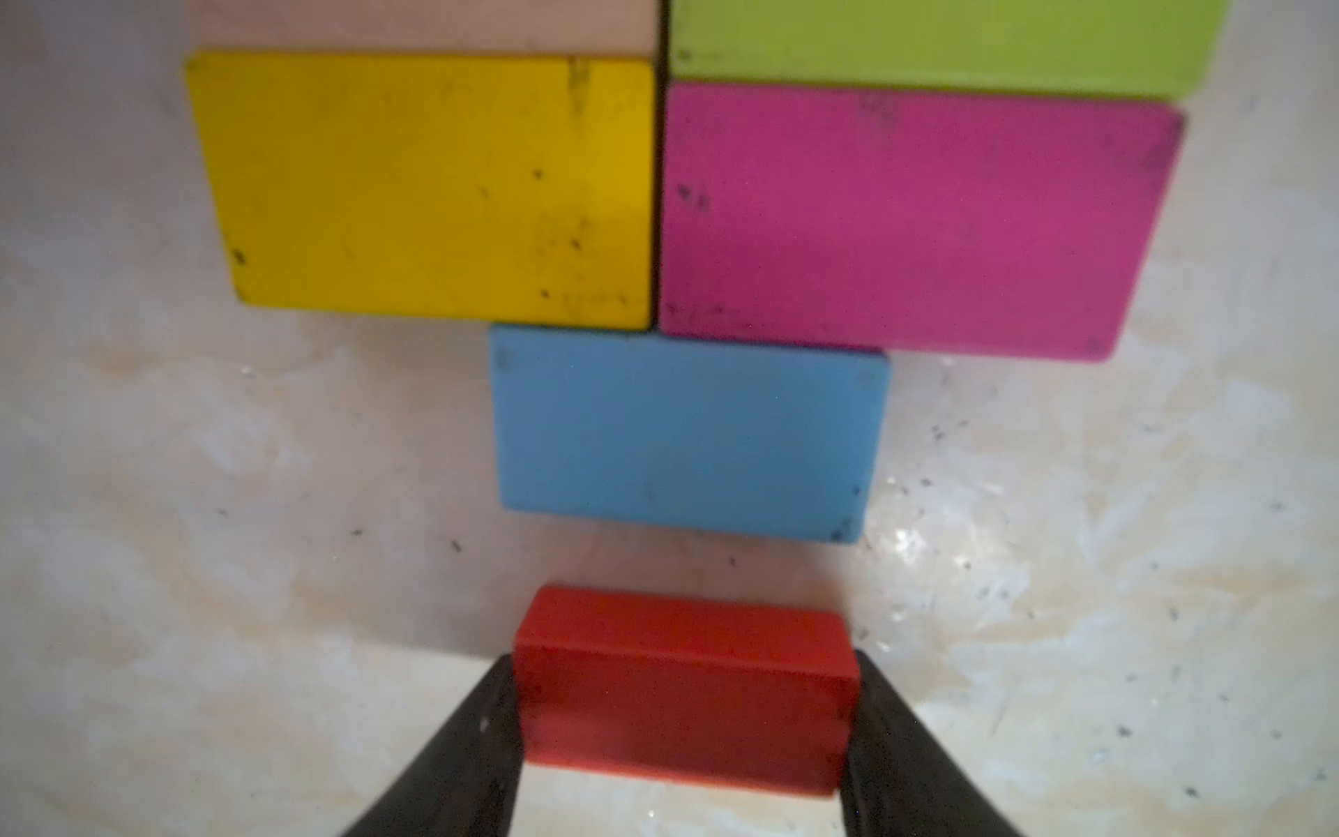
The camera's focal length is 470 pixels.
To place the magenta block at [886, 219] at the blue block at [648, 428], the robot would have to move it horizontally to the left in the image.
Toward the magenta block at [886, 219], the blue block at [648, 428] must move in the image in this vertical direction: up.
